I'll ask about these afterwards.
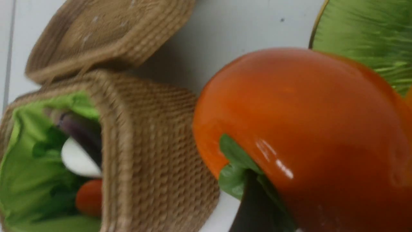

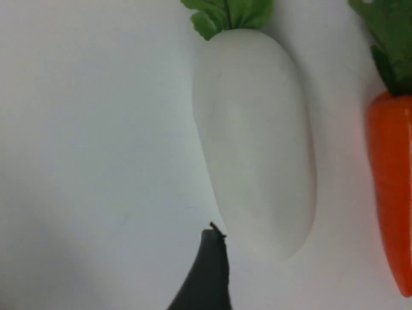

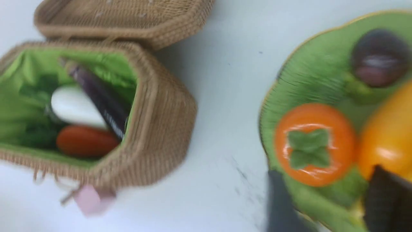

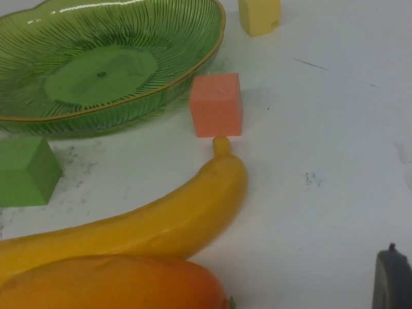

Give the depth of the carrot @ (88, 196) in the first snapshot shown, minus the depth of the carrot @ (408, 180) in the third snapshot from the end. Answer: 4.0 inches
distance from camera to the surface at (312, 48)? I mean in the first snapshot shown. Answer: about 8.4 inches
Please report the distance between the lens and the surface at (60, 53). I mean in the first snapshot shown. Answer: about 15.7 inches
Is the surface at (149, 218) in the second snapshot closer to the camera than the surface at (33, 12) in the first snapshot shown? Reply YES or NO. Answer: YES
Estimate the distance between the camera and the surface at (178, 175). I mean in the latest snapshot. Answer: about 13.4 inches
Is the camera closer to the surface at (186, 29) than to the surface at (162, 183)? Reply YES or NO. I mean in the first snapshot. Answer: NO
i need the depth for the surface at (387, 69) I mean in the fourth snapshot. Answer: about 16.0 inches
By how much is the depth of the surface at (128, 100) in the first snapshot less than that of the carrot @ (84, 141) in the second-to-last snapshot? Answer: 5.6 inches
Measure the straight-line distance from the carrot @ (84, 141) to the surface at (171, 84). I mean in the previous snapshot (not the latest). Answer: about 5.4 inches
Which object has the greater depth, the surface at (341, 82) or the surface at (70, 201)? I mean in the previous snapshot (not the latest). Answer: the surface at (70, 201)
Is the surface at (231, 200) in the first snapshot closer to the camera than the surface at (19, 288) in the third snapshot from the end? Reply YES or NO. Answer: NO
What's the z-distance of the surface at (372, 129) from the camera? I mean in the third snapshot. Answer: about 11.6 inches
